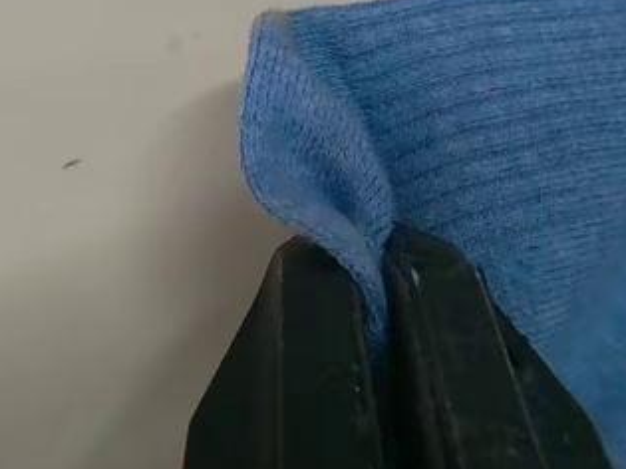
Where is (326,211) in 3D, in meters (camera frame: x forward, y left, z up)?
(0.084, -0.001, 0.003)

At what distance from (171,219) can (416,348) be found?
5.3 cm

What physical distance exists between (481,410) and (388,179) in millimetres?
43

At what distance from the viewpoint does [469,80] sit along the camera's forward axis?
0.347 ft

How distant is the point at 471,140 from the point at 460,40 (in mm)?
14

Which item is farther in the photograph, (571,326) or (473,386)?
(571,326)

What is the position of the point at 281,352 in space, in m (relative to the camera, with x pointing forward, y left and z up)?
(0.067, 0.003, -0.010)

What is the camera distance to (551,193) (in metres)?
0.108

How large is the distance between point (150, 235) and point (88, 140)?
18 mm

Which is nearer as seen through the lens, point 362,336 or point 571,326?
point 362,336

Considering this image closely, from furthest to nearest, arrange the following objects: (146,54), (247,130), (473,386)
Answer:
(146,54) > (247,130) > (473,386)

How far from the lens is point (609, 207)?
0.368 feet

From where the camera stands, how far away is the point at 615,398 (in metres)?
0.104

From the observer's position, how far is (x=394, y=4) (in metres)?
0.105

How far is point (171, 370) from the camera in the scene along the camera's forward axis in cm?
10.4

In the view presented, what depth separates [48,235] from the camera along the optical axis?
0.108 m

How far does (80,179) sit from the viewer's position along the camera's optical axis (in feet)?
0.370

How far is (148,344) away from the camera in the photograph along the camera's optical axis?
10.4 cm

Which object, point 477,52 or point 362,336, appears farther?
point 477,52

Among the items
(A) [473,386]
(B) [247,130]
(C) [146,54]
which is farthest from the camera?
(C) [146,54]

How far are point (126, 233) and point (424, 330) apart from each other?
0.179ft

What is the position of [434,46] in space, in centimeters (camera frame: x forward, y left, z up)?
(10.5, -1.6, 2.5)

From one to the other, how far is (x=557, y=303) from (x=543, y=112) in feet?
0.086
